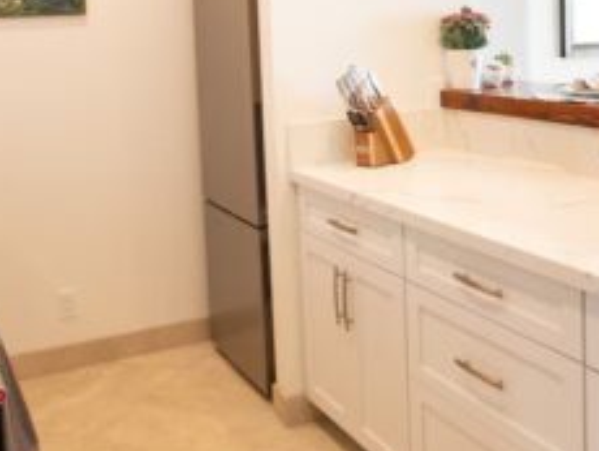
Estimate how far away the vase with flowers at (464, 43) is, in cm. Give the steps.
Endpoints: (467, 6), (458, 89)
True size ~ 30.5 cm
Size in the image = sqrt((467 - 458)**2 + (89 - 6)**2) = 83 px
Focal length ~ 920 px
Depth = focal length * true size / size in the image = 920 * 30.5 / 83 = 338.1 cm
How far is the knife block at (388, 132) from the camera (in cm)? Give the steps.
Endpoints: (385, 99), (385, 165)
True size ~ 22.1 cm
Size in the image = 165 - 99 = 66 px
Depth = focal length * true size / size in the image = 920 * 22.1 / 66 = 308.1 cm
